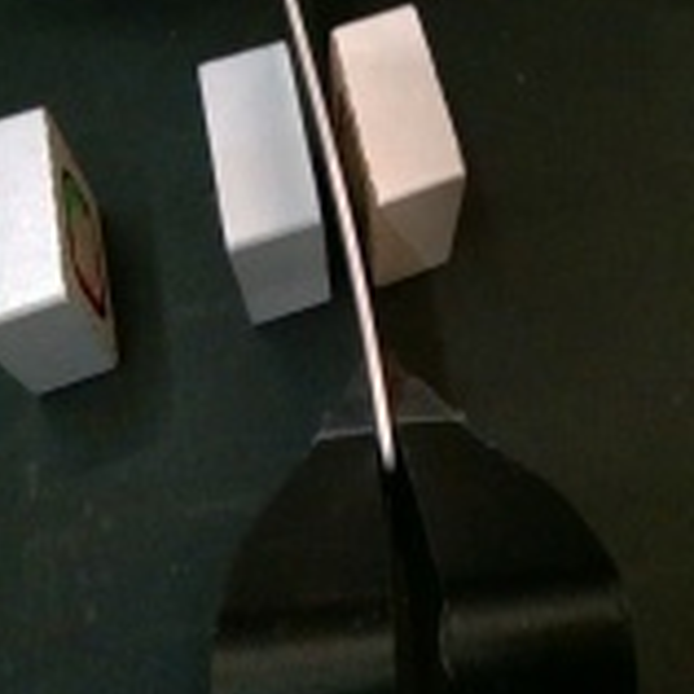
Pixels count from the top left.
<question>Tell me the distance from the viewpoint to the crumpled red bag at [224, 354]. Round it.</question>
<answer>I can't answer that: there isn't a crumpled red bag in the photo.</answer>
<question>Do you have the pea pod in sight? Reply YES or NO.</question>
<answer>NO.</answer>
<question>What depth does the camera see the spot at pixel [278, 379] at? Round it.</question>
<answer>0.14 m.</answer>
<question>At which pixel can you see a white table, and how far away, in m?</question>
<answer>I can't answer that: there isn't a white table in the photo.</answer>
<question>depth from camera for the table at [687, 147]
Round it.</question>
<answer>0.15 m.</answer>
